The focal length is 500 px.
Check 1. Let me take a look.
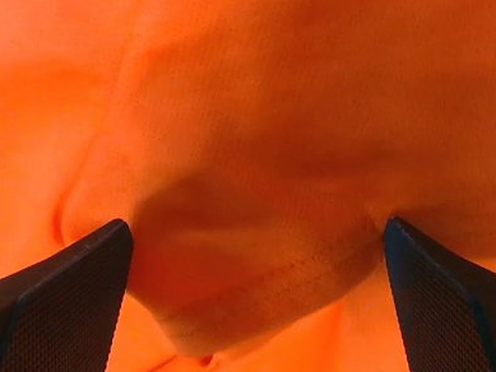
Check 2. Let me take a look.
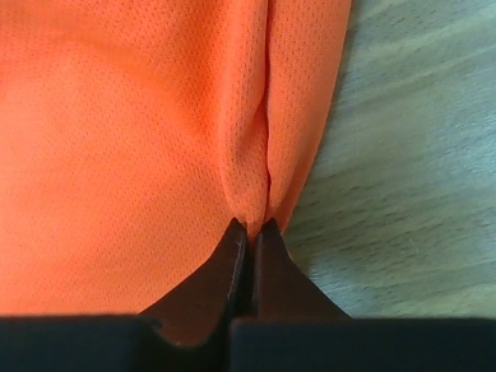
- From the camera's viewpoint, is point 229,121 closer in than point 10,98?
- Yes.
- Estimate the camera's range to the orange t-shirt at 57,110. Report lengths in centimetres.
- Roughly 15.1 cm.
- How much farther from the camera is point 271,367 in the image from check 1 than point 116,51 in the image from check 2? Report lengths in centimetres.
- 6.0 cm.
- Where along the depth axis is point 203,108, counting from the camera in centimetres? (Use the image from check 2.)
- Roughly 14.0 cm.
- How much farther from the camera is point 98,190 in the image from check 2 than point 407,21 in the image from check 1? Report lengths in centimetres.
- 3.7 cm.
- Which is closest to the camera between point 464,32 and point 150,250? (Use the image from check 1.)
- Point 464,32.
